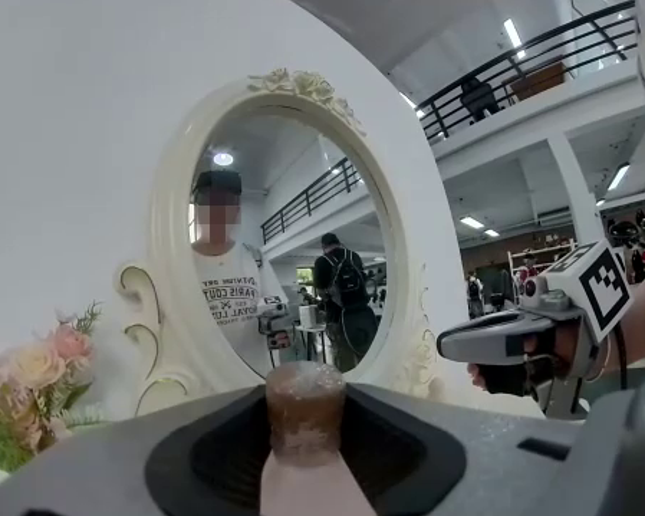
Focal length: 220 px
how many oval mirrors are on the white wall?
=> just one
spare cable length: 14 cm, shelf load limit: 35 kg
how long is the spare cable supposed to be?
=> the spare cable is 14 cm long.
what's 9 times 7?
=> 63
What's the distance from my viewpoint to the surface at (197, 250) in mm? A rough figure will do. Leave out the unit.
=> 250
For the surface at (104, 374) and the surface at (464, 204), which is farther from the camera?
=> surface at (464, 204)
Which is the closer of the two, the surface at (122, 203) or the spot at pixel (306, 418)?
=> spot at pixel (306, 418)
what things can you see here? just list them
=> mirror, flowers, people, black railing, ceiling lights, grippers, black and white marker
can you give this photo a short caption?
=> a gripper's view of an ornate cream mirror reflecting people in a workshop-like space.
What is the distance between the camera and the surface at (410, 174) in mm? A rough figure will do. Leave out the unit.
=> 680
